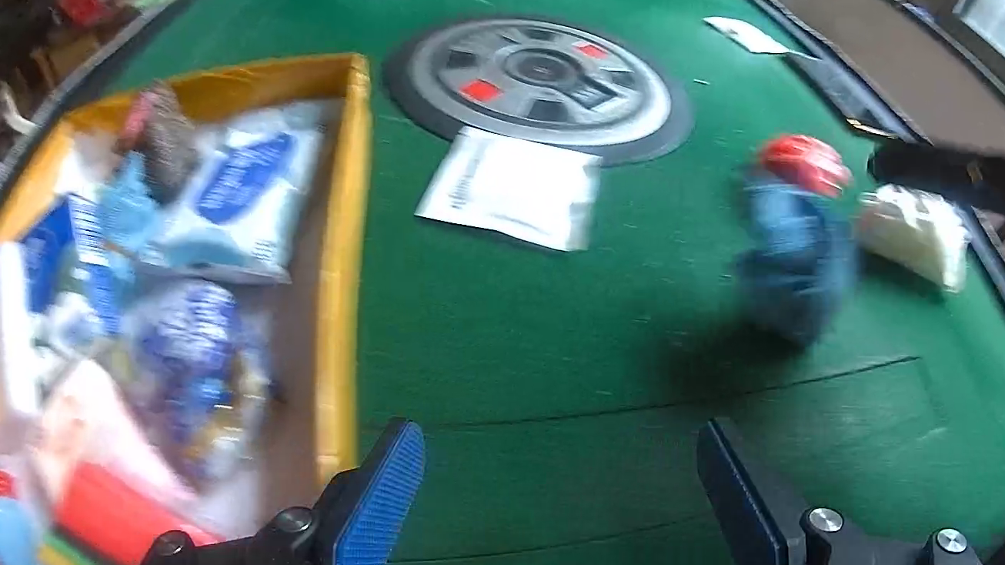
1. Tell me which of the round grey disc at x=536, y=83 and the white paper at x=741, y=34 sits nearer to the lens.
The round grey disc
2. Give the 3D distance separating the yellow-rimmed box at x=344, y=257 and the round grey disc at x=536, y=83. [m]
0.203 m
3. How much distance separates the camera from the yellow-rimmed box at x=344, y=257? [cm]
16.0 cm
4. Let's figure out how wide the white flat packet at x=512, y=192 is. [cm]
8.2 cm
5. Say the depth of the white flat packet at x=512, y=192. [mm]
231 mm
